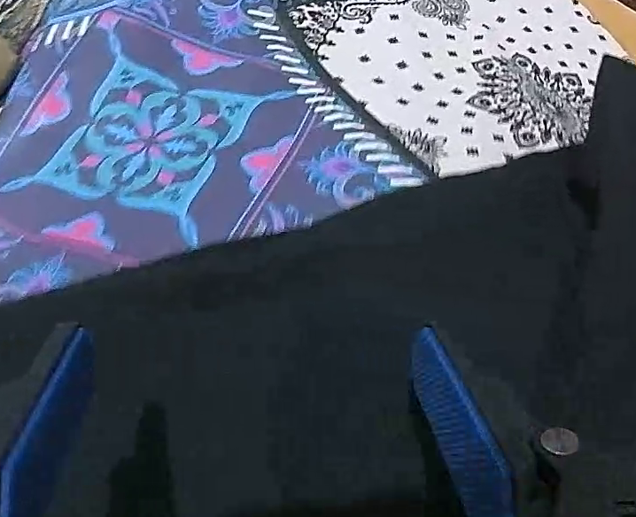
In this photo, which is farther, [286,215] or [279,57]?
[279,57]

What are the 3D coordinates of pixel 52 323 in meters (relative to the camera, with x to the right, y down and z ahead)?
(-0.089, 0.024, 0.169)

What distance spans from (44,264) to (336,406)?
0.140 m

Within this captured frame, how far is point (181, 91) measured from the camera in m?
0.273

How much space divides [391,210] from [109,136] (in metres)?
0.149

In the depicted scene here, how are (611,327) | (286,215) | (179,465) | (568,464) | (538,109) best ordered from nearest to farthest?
1. (568,464)
2. (179,465)
3. (611,327)
4. (286,215)
5. (538,109)

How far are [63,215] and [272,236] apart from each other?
0.106 metres

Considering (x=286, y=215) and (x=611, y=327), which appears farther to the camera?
(x=286, y=215)

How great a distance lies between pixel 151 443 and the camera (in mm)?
140

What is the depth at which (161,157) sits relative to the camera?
0.249m

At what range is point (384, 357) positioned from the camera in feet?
0.521

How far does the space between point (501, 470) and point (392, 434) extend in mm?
72

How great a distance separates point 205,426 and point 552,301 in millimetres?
122

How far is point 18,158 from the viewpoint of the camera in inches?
9.50

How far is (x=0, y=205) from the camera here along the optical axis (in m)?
0.227

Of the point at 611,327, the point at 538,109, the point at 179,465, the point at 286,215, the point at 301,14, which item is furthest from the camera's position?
the point at 301,14

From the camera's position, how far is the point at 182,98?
271 mm

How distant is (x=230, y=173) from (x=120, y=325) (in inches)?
3.75

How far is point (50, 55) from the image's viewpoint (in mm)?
262

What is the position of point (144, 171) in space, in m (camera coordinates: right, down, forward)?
(-0.081, -0.040, 0.244)

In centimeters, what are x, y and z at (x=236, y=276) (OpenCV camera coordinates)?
(-2.7, 0.6, 18.0)

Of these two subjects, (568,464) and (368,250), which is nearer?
(568,464)

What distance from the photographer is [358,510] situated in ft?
0.427
